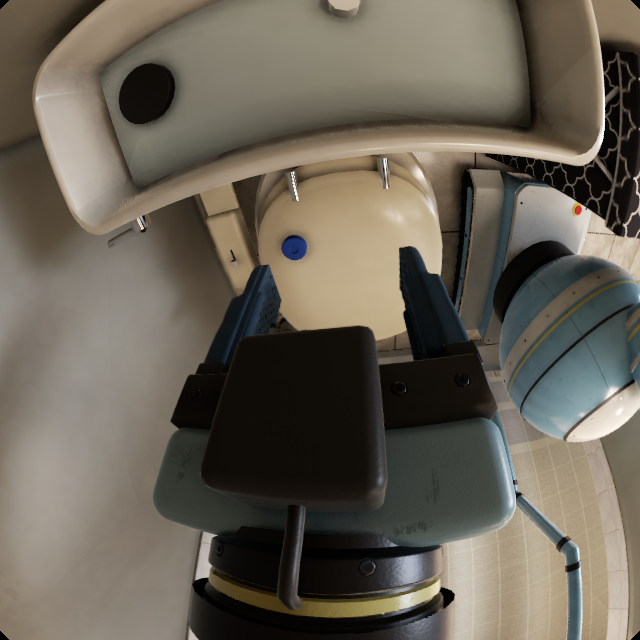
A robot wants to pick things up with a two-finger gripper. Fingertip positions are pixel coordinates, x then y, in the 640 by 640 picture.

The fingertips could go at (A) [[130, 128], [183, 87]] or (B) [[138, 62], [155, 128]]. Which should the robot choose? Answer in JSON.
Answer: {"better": "B", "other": "blocked"}

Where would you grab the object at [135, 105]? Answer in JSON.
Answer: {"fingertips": [[137, 128], [162, 58]]}

